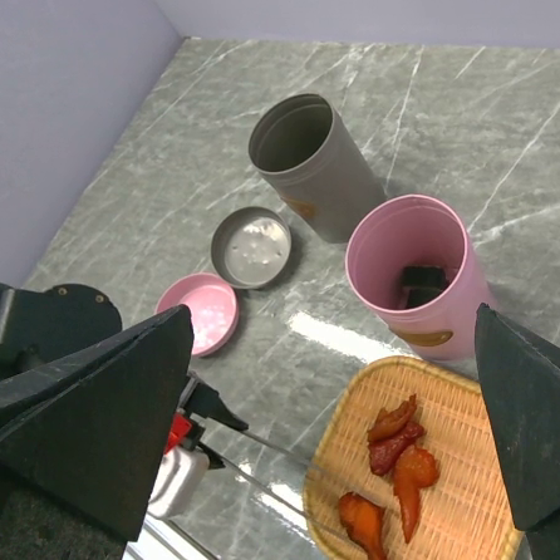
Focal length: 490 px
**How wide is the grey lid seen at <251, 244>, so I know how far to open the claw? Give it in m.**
0.107 m

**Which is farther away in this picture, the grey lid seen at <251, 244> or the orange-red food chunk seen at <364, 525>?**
the grey lid

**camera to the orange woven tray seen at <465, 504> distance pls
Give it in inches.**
17.1 in

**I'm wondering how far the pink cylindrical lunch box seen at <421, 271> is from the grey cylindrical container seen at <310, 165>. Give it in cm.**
15.6 cm

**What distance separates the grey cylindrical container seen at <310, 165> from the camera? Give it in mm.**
494 mm

